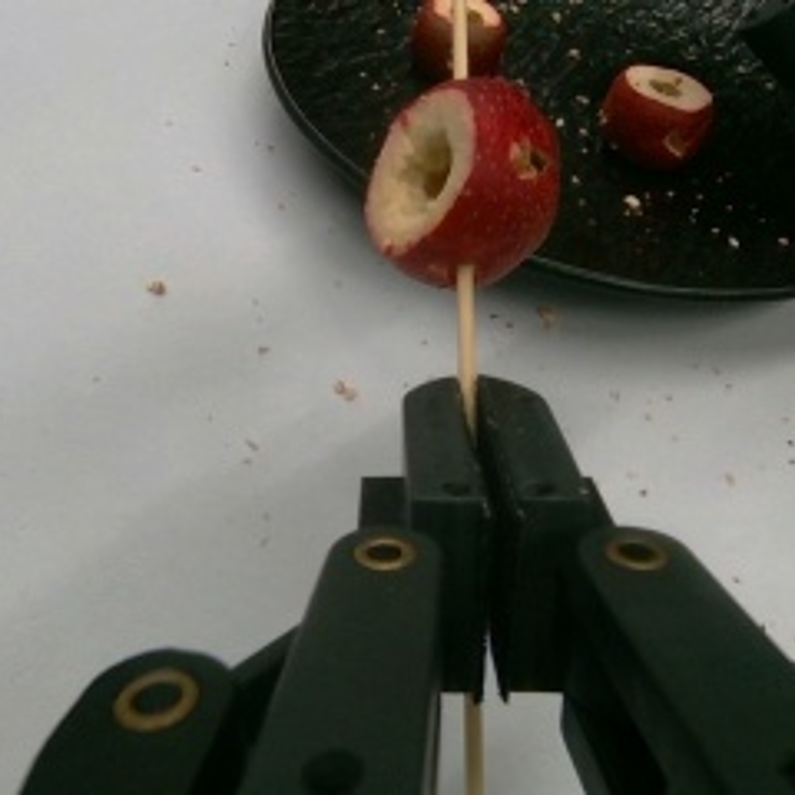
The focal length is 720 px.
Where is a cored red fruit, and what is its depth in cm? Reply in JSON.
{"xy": [465, 183], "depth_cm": 8.6}
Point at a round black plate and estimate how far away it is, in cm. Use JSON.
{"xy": [770, 216], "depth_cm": 19.8}
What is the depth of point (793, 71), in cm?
17.0
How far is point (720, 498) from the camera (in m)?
0.158
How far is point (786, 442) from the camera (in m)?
0.169
